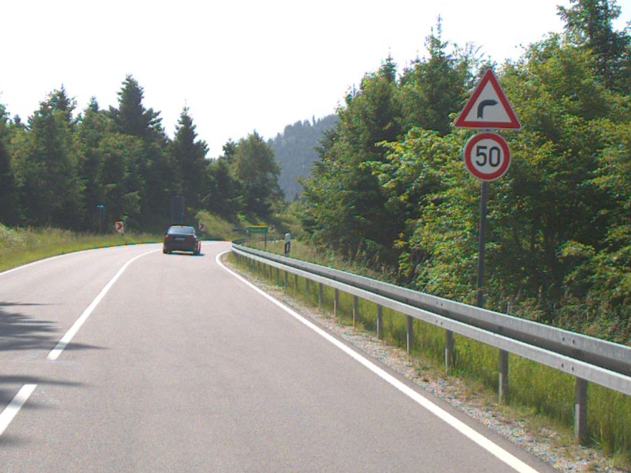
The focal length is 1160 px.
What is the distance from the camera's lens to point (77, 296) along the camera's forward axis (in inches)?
872

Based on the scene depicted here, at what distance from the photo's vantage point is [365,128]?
47850mm

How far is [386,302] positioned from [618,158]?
6270 millimetres

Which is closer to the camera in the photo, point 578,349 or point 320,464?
point 320,464

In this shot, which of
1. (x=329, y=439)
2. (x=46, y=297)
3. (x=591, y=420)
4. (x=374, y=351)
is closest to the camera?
(x=329, y=439)

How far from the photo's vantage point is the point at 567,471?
7456 mm

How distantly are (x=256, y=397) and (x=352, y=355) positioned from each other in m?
3.54

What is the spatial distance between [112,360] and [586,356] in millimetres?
5479

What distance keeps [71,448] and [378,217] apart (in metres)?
38.6

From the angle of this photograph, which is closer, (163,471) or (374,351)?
(163,471)

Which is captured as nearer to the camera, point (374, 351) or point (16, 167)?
point (374, 351)

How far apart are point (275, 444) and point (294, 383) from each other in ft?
9.72

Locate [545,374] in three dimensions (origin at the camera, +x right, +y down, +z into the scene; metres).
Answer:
(2.03, 1.17, 10.58)

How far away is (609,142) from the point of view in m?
21.0

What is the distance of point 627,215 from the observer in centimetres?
2418

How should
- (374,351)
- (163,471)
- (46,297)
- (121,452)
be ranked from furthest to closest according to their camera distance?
(46,297), (374,351), (121,452), (163,471)

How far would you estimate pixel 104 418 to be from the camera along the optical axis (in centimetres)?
882

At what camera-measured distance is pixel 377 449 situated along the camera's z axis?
792cm

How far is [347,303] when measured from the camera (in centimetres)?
2070

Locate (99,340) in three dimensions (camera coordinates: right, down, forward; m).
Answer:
(-2.73, 1.26, 14.42)

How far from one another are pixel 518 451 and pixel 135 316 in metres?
10.8

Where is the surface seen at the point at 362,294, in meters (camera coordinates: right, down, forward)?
(0.79, 0.94, 19.87)

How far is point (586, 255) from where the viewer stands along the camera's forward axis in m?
20.7
